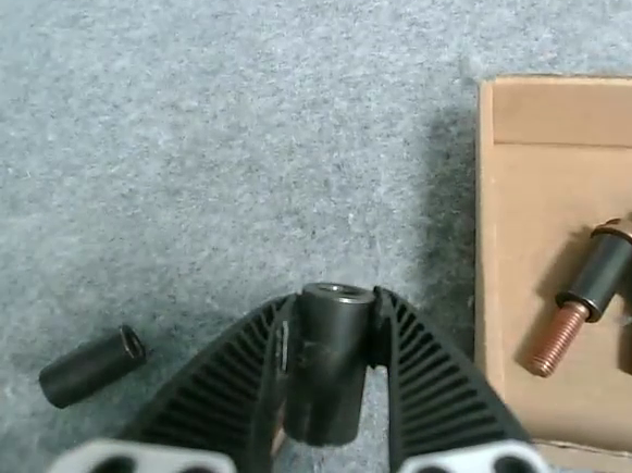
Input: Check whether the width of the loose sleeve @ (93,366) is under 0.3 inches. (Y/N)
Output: N
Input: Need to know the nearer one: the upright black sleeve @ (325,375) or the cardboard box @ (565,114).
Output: The upright black sleeve
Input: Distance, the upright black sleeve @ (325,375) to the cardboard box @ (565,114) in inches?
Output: Approx. 7.0 inches
